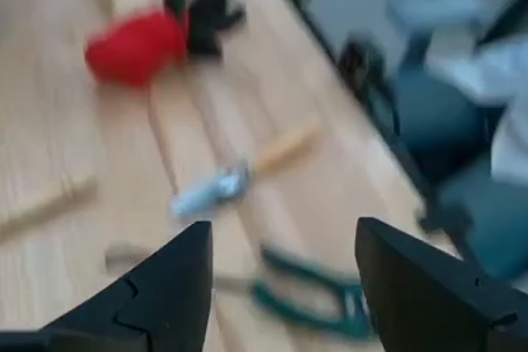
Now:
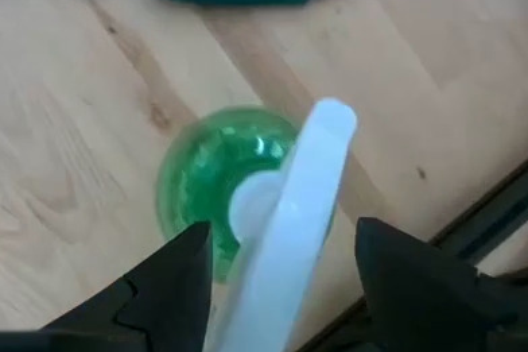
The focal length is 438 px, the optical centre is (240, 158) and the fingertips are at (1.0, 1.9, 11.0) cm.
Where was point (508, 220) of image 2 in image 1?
out of view
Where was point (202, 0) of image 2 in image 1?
[293, 318]
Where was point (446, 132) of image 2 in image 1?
out of view
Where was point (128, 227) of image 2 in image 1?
out of view
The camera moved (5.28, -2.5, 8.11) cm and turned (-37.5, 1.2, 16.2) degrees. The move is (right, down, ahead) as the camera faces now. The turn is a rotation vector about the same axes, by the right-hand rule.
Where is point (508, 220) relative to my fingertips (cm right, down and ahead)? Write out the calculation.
Match in image 1: out of view, so can't triangulate
Estimated depth ≈ 25.0 cm
Right of the camera ≈ 15.5 cm
Down from the camera ≈ 3.6 cm
Offset = (right, down, depth) - fingertips = (15.5, 3.6, 25.0) - (1.0, 1.9, 11.0) = (14.5, 1.7, 14.0) cm
Between the fingers? no
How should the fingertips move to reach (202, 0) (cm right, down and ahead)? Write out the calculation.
Match in image 1: (293, 318)
Lens distortion: small
Corrected for the turn = (293, 318) rotated by (37.5, -1.2, -16.2) degrees = (284, 4)
Shift in x = 284 - 202 = 82 px
Pixels from centre = 284 - 240 = 44 px
Depth = (focal length · move right - pixels from centre · move ahead) / shift = (438 · 5.28 - 44 · 8.11) / 82 = (2312.64 - 356.84) / 82 = 1955.8 / 82 = 23.9 cm
Right of the camera = (x - centre x) · depth / focal length = (202 - 240) · 23.9 / 438 = -2.1 cm
Down from the camera = (y - centre y) · depth / focal length = (0 - 158) · 23.9 / 438 = -8.6 cm
Offset = (right, down, depth) - fingertips = (-2.1, -8.6, 23.9) - (1.0, 1.9, 11.0) = (-3.1, -10.5, 12.9) cm
Between the fingers? no
